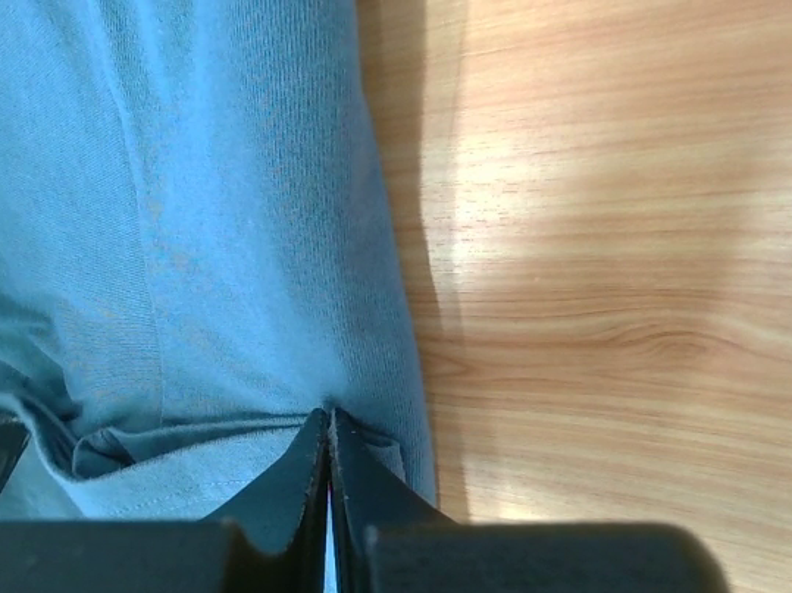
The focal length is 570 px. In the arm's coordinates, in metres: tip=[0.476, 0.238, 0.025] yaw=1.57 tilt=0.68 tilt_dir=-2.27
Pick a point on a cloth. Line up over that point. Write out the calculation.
Cloth: pixel (130, 198)
Where the gripper would land: (336, 422)
Error right in the image ≈ -0.067 m
Error up in the image ≈ 0.052 m
Image right, in the arm's axes = (cos(yaw), sin(yaw)) = (cos(1.57), sin(1.57)) = (0.001, 1.000)
Image up, in the arm's axes = (-sin(yaw), cos(yaw)) = (-1.000, 0.001)
Move = error right * image right + error up * image up = -0.067 * (0.001, 1.000) + 0.052 * (-1.000, 0.001) = (-0.052, -0.067) m
Target = tip + move = (0.476, 0.238) + (-0.052, -0.067) = (0.424, 0.171) m
Length of the move = sqrt((-0.052)^2 + (-0.067)^2) = 0.085 m
Lined up to begin with (within 0.02 m)? 0.085 >= 0.02, so no
